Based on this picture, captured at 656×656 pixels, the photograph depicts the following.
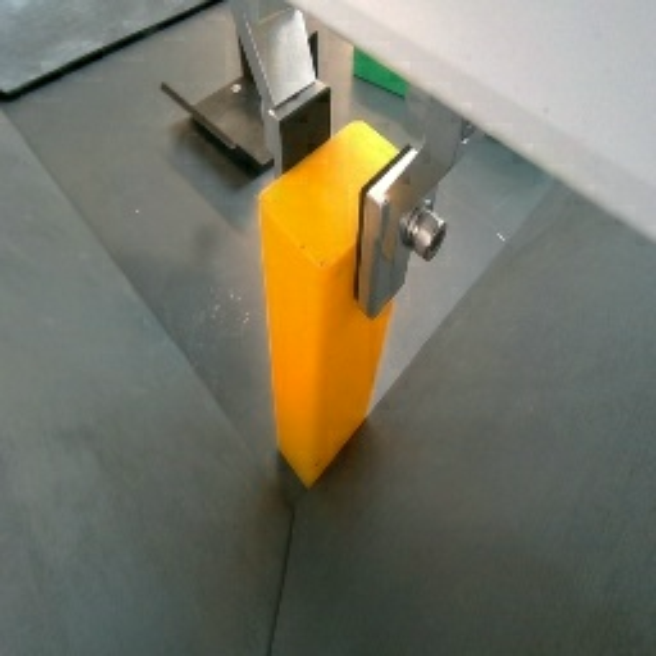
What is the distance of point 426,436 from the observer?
19.4cm

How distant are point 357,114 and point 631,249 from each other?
0.297 metres

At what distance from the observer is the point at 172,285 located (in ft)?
1.049

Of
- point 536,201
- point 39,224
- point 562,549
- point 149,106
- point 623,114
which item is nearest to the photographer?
point 623,114

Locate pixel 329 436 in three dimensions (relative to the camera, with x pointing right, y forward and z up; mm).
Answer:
(5, 208, -42)

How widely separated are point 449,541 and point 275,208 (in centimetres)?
10.4

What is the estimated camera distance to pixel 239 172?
1.271 ft

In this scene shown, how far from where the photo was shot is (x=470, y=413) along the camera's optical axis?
0.611 ft

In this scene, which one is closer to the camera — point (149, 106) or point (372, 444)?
point (372, 444)

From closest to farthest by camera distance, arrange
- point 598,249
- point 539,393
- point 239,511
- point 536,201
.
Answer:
point 539,393
point 239,511
point 598,249
point 536,201

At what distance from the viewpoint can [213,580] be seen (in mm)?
165

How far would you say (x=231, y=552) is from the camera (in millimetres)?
181

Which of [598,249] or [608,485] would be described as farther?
[598,249]

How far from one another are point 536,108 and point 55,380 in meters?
0.214

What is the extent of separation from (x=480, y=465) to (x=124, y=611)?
137 mm

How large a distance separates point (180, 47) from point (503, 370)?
51.1cm

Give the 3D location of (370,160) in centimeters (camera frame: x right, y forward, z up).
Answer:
(1.7, 13.6, 4.3)

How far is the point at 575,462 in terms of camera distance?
130 millimetres

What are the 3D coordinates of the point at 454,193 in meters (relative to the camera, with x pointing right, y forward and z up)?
(0.124, 0.367, 0.093)

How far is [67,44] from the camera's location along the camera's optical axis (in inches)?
19.17

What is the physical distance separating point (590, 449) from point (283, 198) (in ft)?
0.385

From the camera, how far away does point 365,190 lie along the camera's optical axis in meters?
0.111
